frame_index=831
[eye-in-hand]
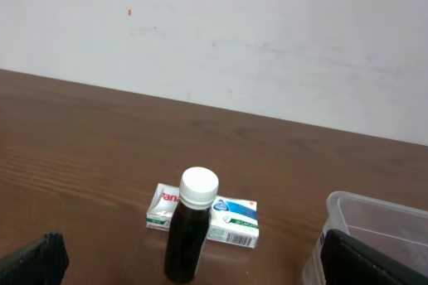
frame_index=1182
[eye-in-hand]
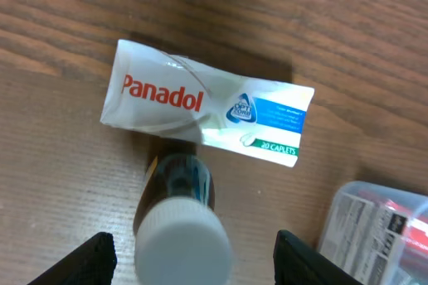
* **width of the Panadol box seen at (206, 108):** 4 cm
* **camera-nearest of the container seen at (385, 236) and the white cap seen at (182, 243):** the white cap
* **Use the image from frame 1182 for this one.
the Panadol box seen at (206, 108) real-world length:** 12 cm
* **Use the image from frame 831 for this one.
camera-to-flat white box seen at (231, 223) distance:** 28 cm
